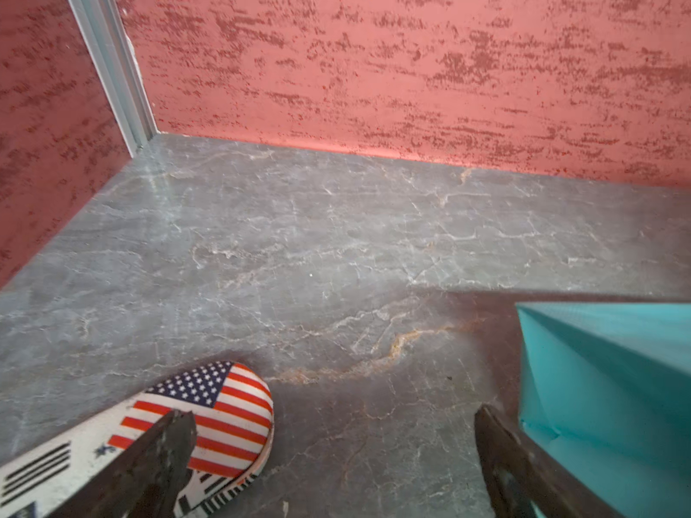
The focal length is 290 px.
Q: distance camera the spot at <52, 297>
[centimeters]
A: Somewhere near 20.9 cm.
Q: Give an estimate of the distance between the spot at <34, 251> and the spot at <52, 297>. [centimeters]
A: Somewhere around 12.3 cm.
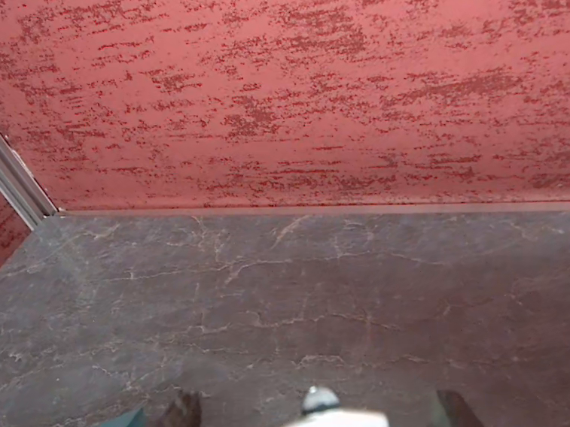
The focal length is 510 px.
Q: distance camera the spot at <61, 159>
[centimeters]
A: Somewhere near 74.0 cm.
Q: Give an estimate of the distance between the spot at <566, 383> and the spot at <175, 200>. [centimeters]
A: Somewhere around 50.2 cm.
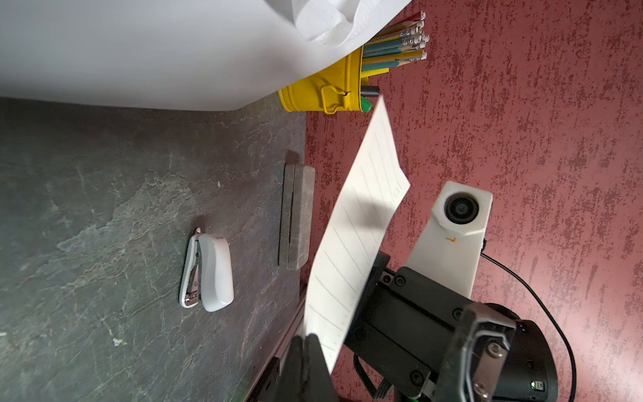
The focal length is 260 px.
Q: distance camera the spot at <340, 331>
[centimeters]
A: Somewhere near 14.4 cm.
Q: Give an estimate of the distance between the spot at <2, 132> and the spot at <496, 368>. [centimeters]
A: Somewhere around 27.1 cm.
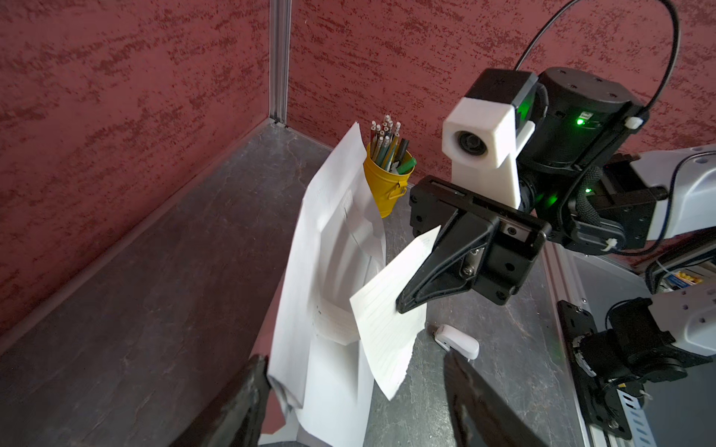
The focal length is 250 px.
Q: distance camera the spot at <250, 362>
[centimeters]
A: Somewhere near 8.7 cm.
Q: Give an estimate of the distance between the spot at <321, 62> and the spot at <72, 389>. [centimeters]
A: Somewhere around 62.9 cm.
